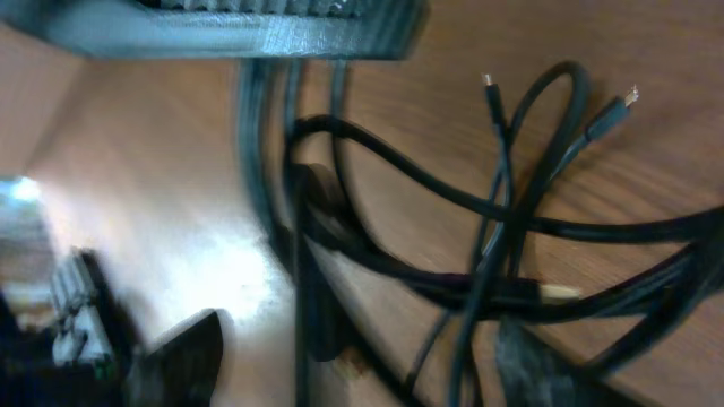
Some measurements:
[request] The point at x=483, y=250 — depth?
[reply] 21.9 cm.
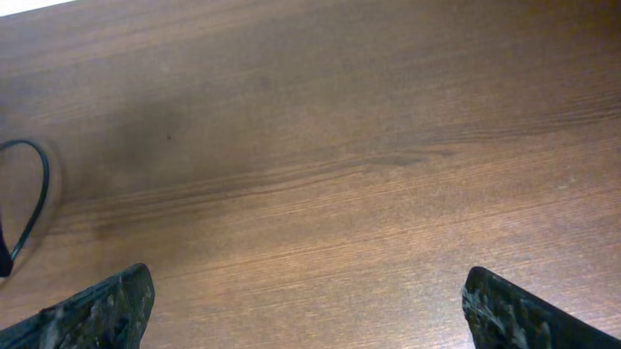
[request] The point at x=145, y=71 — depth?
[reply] 44.8 cm.
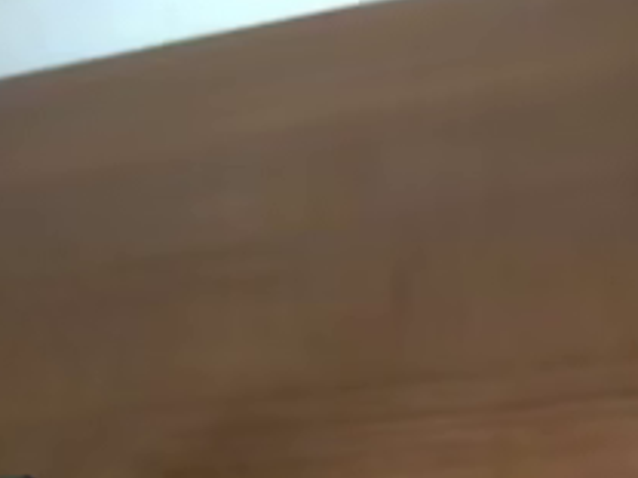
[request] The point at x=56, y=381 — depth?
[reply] 60.3 cm.
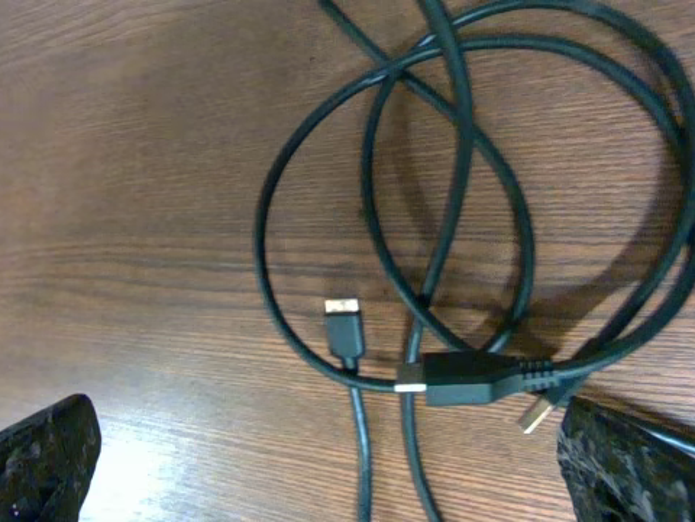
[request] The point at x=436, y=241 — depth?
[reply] 20.2 cm.
